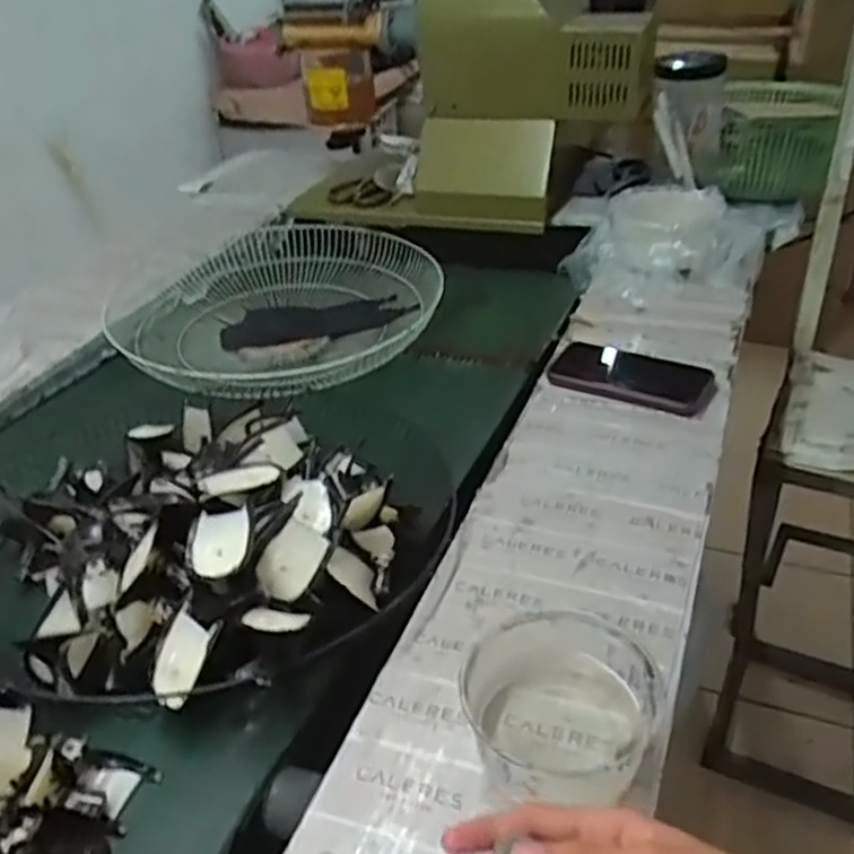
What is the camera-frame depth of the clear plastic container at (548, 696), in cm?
50.2
